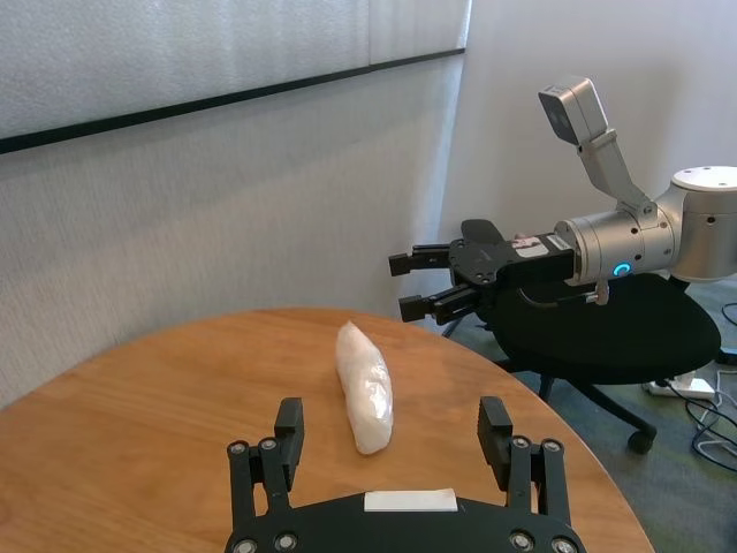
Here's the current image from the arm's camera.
- Depth reading at pixel (282, 77), in centimetres? Digits only.
= 61.5
- If you measured straight from pixel (638, 289) to pixel (631, 398) with a ruler, what would you get, in centimetres? Digits only.
= 58.1
- What is the distance between pixel (100, 399) and pixel (728, 394), measured point to point, in centimetres? Digits only.
= 180.0
- Is pixel (631, 398) nearer than 100 cm to the camera or not? Return a boolean.
= false
- i need the depth for pixel (515, 280)
I need it in centimetres. Digits only.
= 37.0
- Work out how far pixel (515, 280) is from pixel (282, 77). I need it in centimetres. Digits only.
= 43.8
- Range to pixel (100, 399), in centimetres? Digits only.
= 45.6
- Of pixel (728, 394) and pixel (638, 289), which is a longer way from the camera?
= pixel (728, 394)
